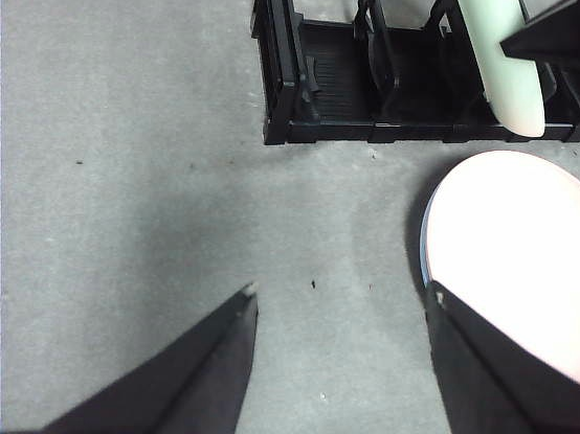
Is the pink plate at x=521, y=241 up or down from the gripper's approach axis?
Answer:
Down
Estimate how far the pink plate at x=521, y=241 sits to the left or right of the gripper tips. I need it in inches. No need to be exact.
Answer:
6 in right
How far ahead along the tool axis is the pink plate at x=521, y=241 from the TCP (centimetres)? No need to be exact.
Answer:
Approx. 26 cm
